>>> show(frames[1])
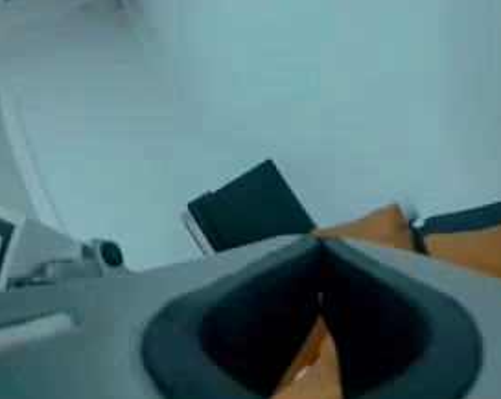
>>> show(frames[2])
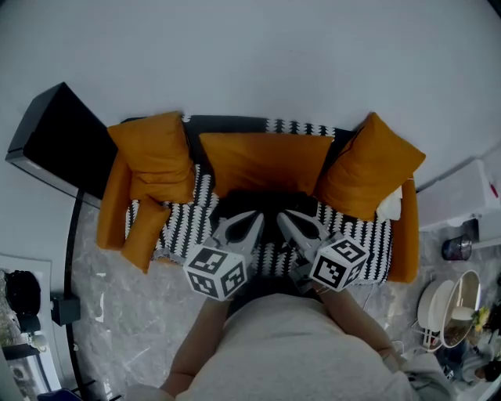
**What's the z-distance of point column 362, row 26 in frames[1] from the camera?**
About 50.9 cm.

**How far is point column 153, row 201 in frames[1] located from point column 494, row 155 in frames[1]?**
About 178.9 cm.

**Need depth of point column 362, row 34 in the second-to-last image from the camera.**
About 52.2 cm.

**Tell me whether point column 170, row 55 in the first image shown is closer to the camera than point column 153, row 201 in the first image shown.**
Yes.

